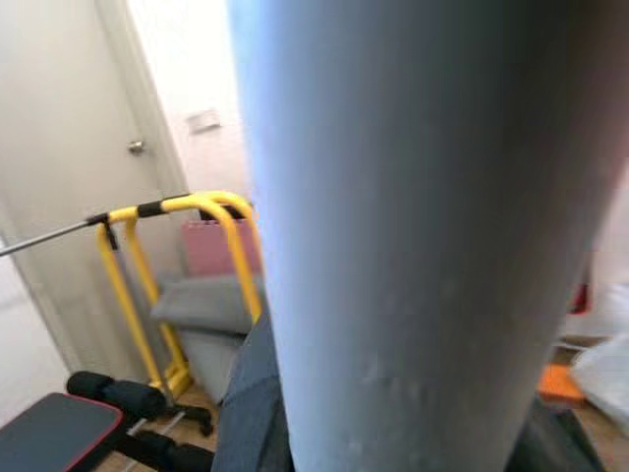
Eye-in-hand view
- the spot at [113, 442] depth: 77cm
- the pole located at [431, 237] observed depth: 6cm
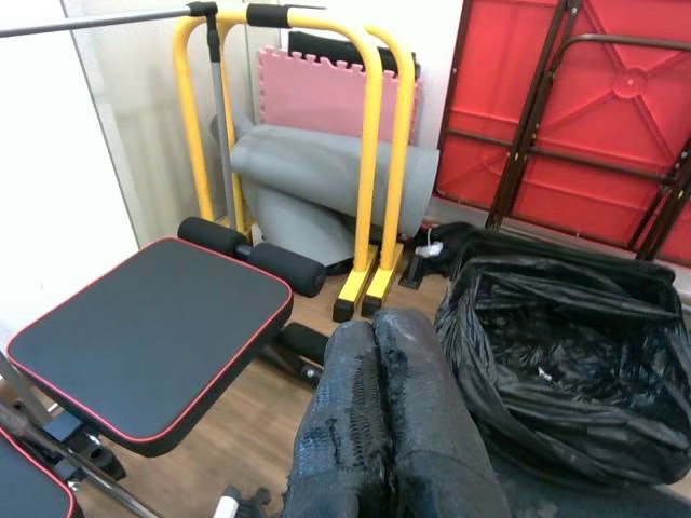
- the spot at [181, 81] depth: 112cm
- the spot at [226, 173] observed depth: 120cm
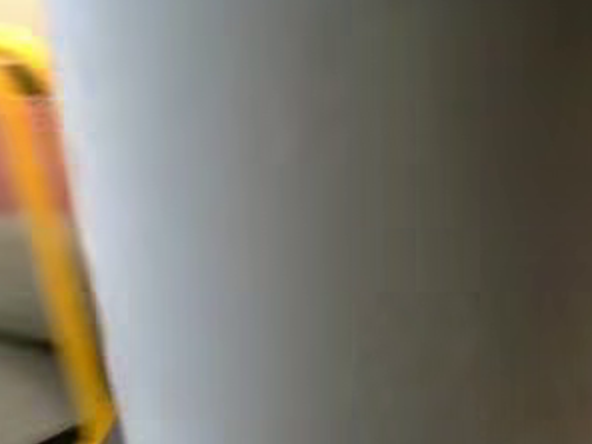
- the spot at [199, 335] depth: 5cm
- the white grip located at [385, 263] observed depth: 4cm
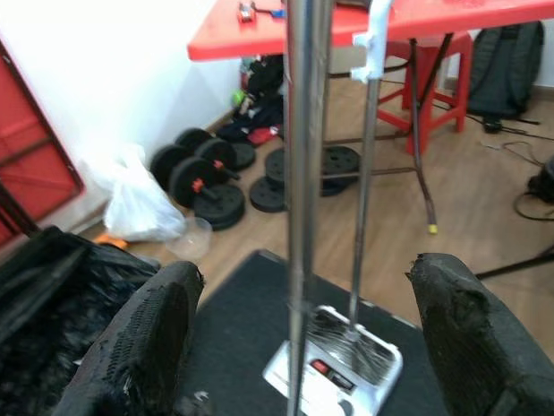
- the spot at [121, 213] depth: 127cm
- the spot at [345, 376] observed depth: 86cm
